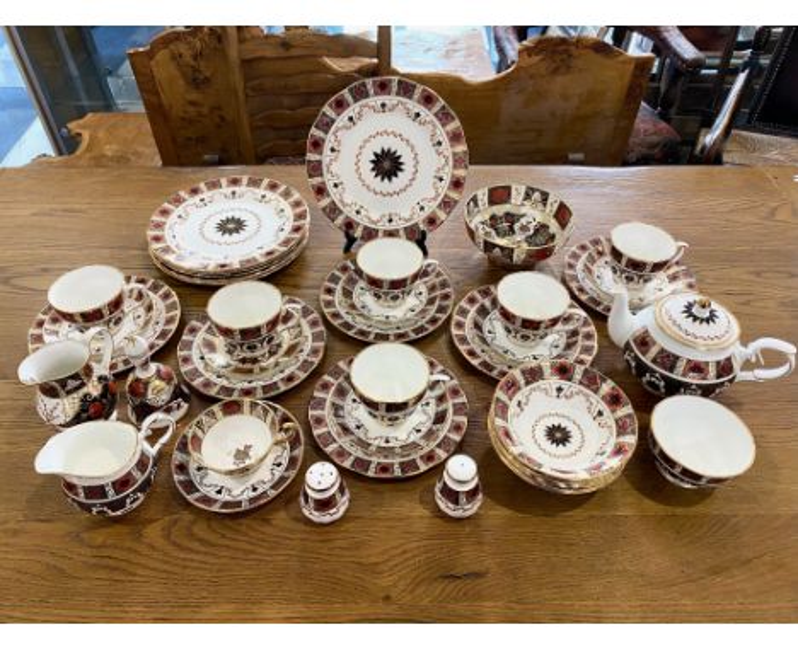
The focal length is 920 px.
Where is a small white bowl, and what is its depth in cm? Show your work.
Pixel: (699, 442)
Edge pixels: (652, 420), (752, 464)
Span in the image = sqrt((752 - 652)^2 + (464 - 420)^2) = 109 px
True span ≈ 11.3 cm
Distance from the camera = focal length * true span / span in the image = 920 * 11.3 / 109 = 95.4 cm
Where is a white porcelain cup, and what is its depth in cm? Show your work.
Pixel: (393, 380)
Edge pixels: (350, 375), (445, 385)
Span in the image = sqrt((445 - 350)^2 + (385 - 375)^2) = 96 px
True span ≈ 10.2 cm
Distance from the camera = focal length * true span / span in the image = 920 * 10.2 / 96 = 97.8 cm
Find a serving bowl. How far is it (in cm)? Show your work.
Pixel: (561, 426)
Edge pixels: (493, 397), (631, 454)
Span in the image = sqrt((631 - 493)^2 + (454 - 397)^2) = 149 px
True span ≈ 15.4 cm
Distance from the camera = focal length * true span / span in the image = 920 * 15.4 / 149 = 95.1 cm
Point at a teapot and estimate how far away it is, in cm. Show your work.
Pixel: (689, 345)
Edge pixels: (607, 326), (792, 368)
Span in the image = sqrt((792 - 607)^2 + (368 - 326)^2) = 190 px
True span ≈ 19.9 cm
Distance from the camera = focal length * true span / span in the image = 920 * 19.9 / 190 = 96.4 cm
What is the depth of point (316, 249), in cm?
120.1
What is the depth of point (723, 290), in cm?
114.4
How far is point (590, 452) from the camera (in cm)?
93.9
